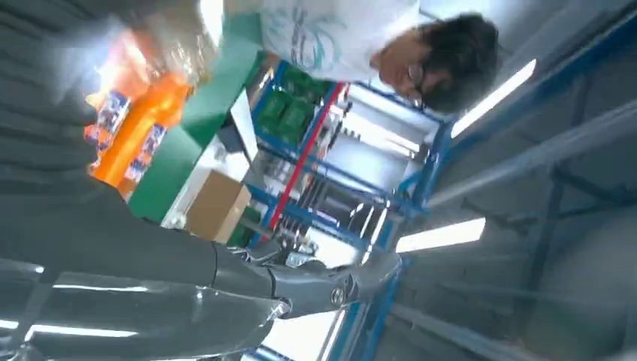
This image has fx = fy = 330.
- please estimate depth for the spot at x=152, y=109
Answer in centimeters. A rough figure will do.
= 48
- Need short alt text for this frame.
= Tilted robot camera view of a workshop
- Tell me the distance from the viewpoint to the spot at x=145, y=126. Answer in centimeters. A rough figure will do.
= 47
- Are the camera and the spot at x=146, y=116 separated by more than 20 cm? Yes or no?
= Yes.
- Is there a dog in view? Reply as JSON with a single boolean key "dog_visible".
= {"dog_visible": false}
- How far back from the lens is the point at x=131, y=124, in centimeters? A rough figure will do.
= 46
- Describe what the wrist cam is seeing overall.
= A tilted view of an indoor workspace with blue-framed shelving, bright strip lights and a green work surface. A person with glasses and a light shirt leans in at the top, and a glossy dark robot part fills the lower left. Some bright orange items in shiny clear wrap sit at the left.
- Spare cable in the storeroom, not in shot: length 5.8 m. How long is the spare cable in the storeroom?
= The spare cable is 5.8 m long.
